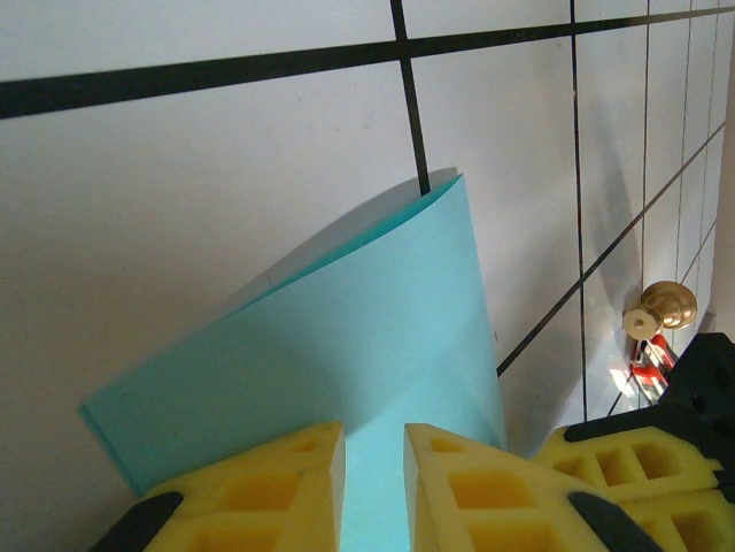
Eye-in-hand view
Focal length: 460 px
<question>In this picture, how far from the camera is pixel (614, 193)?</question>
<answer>about 22.0 centimeters</answer>
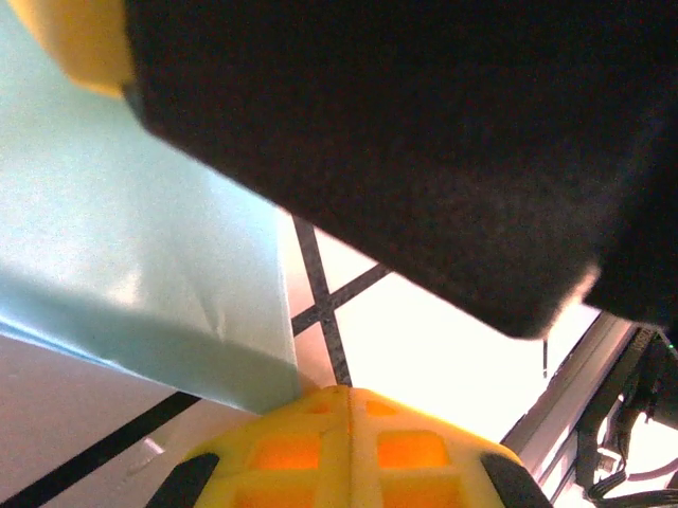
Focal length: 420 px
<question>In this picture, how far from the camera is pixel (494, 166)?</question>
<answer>about 2.4 centimeters</answer>
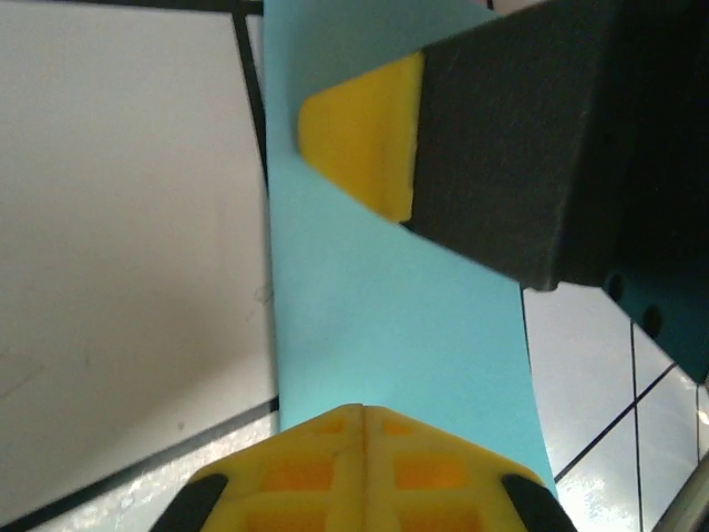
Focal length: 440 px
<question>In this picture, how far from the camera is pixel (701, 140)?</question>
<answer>about 7.8 centimeters</answer>
